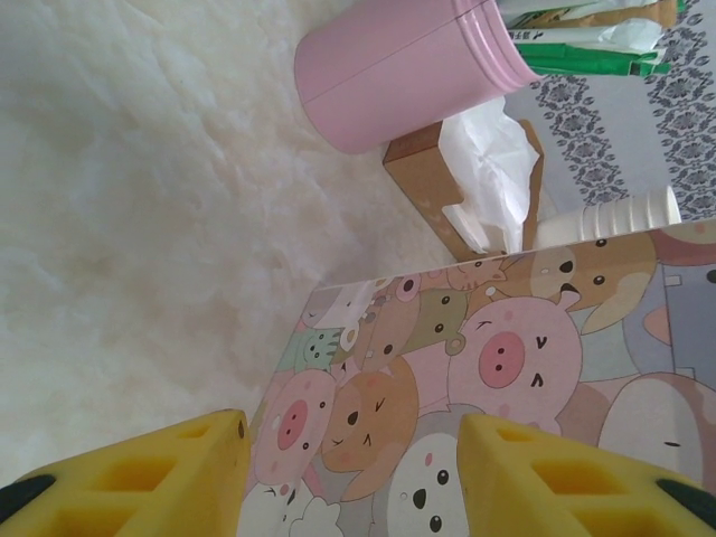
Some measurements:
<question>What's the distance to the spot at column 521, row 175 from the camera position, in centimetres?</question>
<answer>The camera is 52.8 cm from the spot at column 521, row 175.</answer>
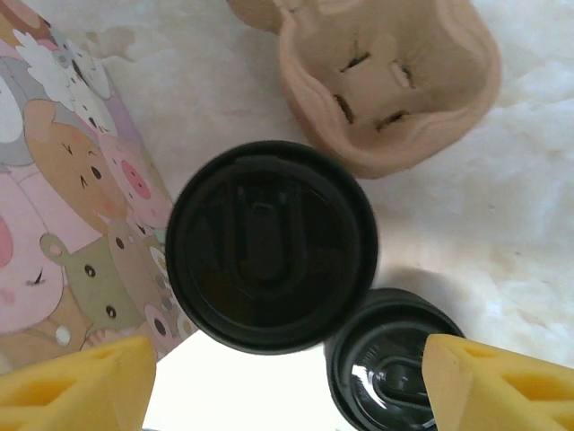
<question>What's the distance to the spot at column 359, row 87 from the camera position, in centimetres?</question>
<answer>The camera is 21.6 cm from the spot at column 359, row 87.</answer>
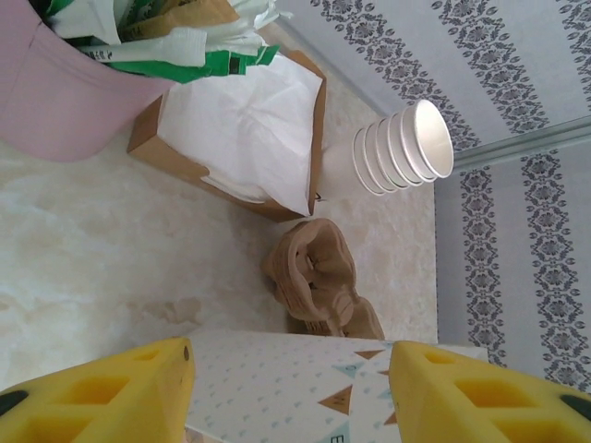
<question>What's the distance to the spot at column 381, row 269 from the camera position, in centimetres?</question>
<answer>The camera is 63.5 cm from the spot at column 381, row 269.</answer>
